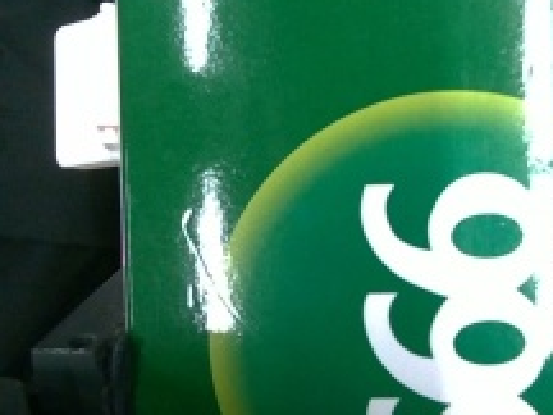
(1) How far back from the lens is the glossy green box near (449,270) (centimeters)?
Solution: Around 6.1 cm.
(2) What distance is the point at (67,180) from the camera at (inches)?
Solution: The camera is 11.7 in from the point at (67,180).
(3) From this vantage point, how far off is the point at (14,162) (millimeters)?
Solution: Approximately 297 mm.
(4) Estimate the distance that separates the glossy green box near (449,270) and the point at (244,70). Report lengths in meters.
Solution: ~0.033 m
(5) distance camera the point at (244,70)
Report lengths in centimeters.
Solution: 6.6 cm, roughly.
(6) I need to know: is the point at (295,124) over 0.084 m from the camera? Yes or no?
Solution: no
